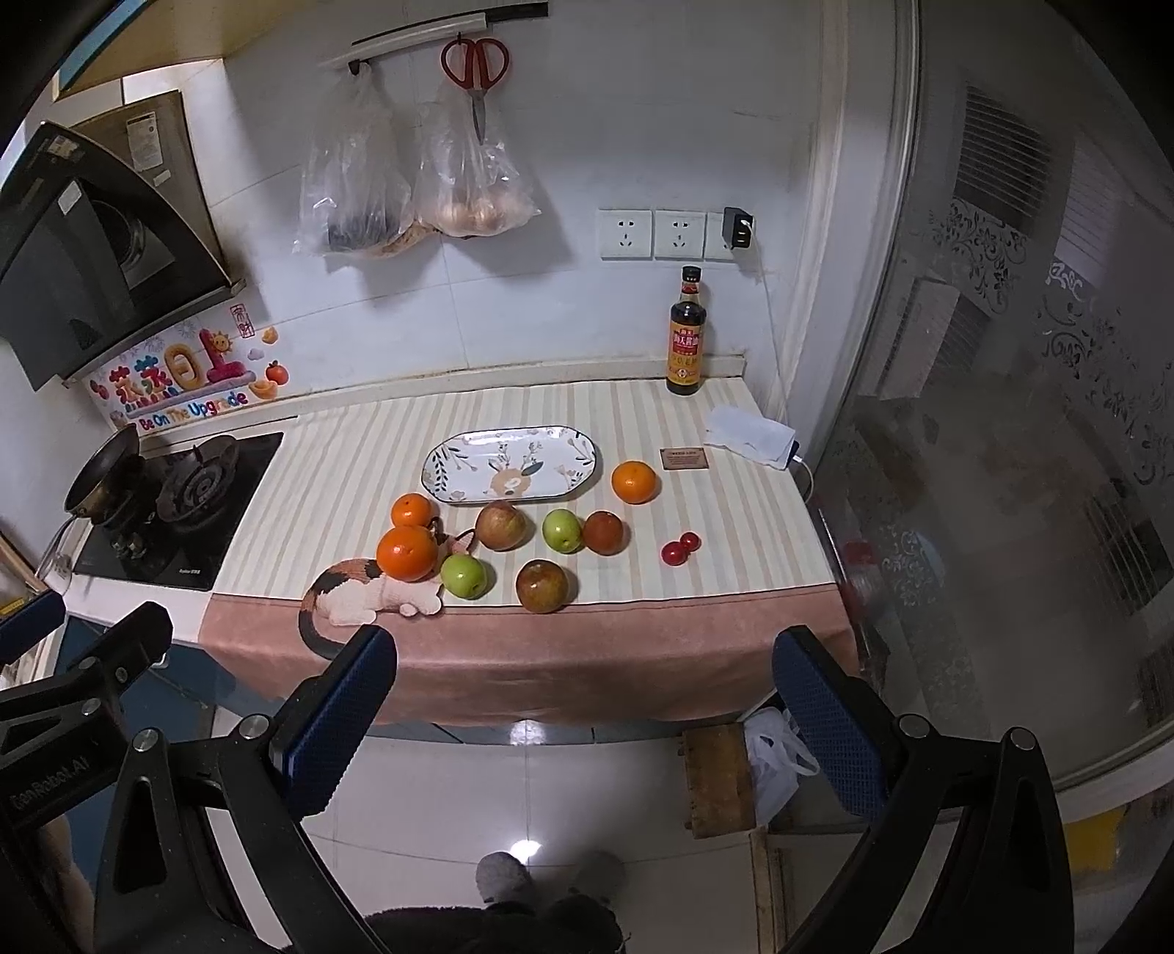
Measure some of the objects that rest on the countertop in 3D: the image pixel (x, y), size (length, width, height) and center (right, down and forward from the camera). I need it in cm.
reddish brown apple: [542, 586], [6.0, 5.2, 5.6], [-5.4, 14.1, 54.2] cm
green apple: [464, 576], [5.3, 4.2, 4.7], [-15.7, 13.4, 55.9] cm
orange fruit: [409, 553], [8.5, 5.3, 6.7], [-23.6, 11.1, 57.2] cm
reddish brown apple: [603, 532], [4.8, 4.1, 4.8], [2.1, 8.1, 60.0] cm
reddish brown apple: [500, 526], [6.1, 4.4, 6.1], [-11.3, 7.5, 60.3] cm
green apple: [561, 528], [4.8, 4.4, 4.8], [-3.2, 8.0, 60.4] cm
orange fruit: [633, 481], [6.0, 4.6, 4.6], [6.7, 1.5, 66.1] cm

